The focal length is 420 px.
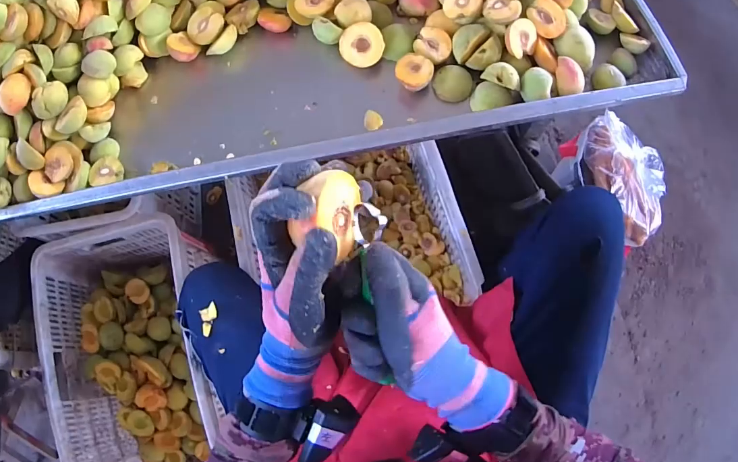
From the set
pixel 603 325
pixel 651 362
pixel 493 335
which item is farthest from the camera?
pixel 651 362

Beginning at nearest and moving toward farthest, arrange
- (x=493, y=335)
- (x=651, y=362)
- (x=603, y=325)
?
(x=603, y=325), (x=493, y=335), (x=651, y=362)

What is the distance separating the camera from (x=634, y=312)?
894mm

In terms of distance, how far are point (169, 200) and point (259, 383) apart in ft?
1.981

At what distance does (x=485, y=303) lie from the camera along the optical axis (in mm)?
567

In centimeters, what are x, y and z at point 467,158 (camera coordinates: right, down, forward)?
(20.0, -14.2, 81.1)

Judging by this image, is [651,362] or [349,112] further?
[651,362]

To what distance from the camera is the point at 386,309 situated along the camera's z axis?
0.896 ft

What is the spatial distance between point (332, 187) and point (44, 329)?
741 millimetres

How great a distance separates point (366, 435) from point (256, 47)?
1.878ft

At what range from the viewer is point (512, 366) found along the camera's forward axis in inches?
17.59

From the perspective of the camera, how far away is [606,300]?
420 mm

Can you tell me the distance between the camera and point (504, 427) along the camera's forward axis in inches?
10.70

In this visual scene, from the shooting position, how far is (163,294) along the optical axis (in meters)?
0.831

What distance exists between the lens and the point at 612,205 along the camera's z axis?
41.9 centimetres

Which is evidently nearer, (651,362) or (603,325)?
(603,325)

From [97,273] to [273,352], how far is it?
0.749 meters

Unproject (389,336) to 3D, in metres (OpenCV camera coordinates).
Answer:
(0.014, 0.071, 0.272)

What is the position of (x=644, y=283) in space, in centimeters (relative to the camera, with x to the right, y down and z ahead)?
(71.6, 16.2, 90.2)

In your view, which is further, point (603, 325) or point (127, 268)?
point (127, 268)

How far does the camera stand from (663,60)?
537 mm

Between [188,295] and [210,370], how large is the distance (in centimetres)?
11.3

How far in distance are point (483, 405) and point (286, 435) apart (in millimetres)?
159
